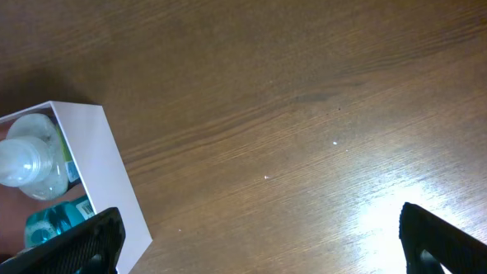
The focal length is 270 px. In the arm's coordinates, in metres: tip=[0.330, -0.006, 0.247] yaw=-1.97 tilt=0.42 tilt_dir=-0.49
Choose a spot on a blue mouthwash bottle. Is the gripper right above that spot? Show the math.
Blue mouthwash bottle: pixel (53, 220)
Going straight down, the gripper lands at: (245, 149)
Gap right in the picture ≈ -0.172 m
Gap up in the picture ≈ -0.052 m
Picture right, in the arm's axes = (cos(yaw), sin(yaw)) = (cos(-1.97), sin(-1.97)) = (-0.389, -0.921)
Picture up, in the arm's axes = (-sin(yaw), cos(yaw)) = (0.921, -0.389)
Move = gap right * picture right + gap up * picture up = -0.172 * (-0.389, -0.921) + (-0.052) * (0.921, -0.389) = (0.019, 0.179) m
New position = tip + move = (0.330, -0.006) + (0.019, 0.179) = (0.349, 0.173) m
Distance to move = sqrt(0.019^2 + 0.179^2) = 0.180 m
Lined up (within 0.02 m)? 0.180 >= 0.02, so no
